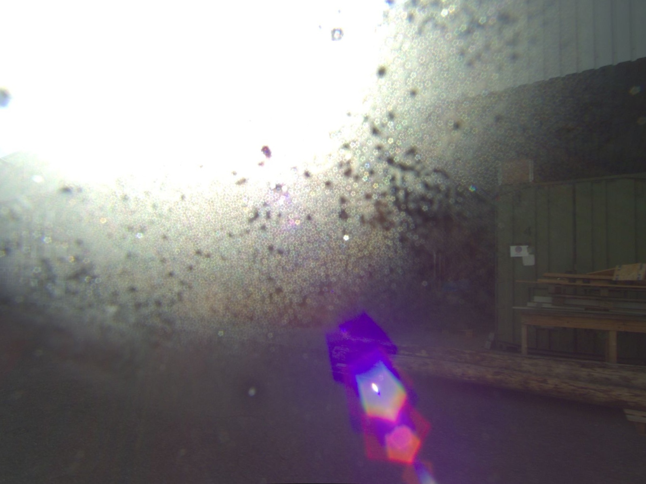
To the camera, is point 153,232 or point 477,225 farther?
point 153,232

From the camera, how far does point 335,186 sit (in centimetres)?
1672

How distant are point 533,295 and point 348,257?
3.81m

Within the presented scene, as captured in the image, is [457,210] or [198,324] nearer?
[198,324]

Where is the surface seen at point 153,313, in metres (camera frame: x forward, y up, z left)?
(11.78, -2.09, 5.12)

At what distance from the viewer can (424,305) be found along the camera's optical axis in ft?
36.4

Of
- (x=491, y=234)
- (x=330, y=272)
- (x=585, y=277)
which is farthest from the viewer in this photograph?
(x=491, y=234)

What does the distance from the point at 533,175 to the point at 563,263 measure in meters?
1.69

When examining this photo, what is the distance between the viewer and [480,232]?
1946 centimetres

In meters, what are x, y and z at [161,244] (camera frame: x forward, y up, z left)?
(33.23, -0.18, 13.71)

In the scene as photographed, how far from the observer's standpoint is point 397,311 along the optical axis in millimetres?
10063

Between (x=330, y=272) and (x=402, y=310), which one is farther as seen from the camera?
(x=402, y=310)

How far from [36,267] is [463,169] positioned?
1587 cm

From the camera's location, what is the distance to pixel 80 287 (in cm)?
1471

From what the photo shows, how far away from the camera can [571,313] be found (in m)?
5.45

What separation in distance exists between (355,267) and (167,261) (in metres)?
26.8

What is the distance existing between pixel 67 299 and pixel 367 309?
11918 millimetres

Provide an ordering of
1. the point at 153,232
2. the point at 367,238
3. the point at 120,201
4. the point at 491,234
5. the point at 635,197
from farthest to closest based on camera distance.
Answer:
1. the point at 153,232
2. the point at 120,201
3. the point at 491,234
4. the point at 367,238
5. the point at 635,197

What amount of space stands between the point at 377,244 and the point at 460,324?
3243 millimetres

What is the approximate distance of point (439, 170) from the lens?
46.3ft

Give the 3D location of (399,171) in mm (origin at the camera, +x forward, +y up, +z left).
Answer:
(14457, 2443, -2771)

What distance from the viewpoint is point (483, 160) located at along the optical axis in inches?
506

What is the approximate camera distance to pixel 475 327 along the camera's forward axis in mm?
8641
